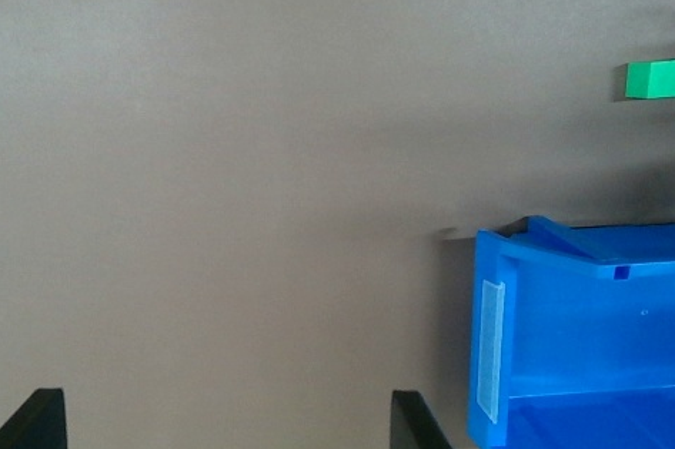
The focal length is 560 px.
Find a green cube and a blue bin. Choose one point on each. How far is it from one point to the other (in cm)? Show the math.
Green cube: pixel (657, 80), depth: about 53.4 cm
Blue bin: pixel (581, 347), depth: about 63.2 cm
Offset in the image plane: about 28.4 cm
Depth offset = 63.2 - 53.4 = 9.8 cm
Straight-line distance = sqrt(offset in the image plane^2 + depth offset^2) = sqrt(28.4^2 + 9.8^2) = 30.0 cm
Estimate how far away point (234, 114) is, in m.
0.566
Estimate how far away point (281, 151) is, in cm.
57.6
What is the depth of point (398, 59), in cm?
55.3
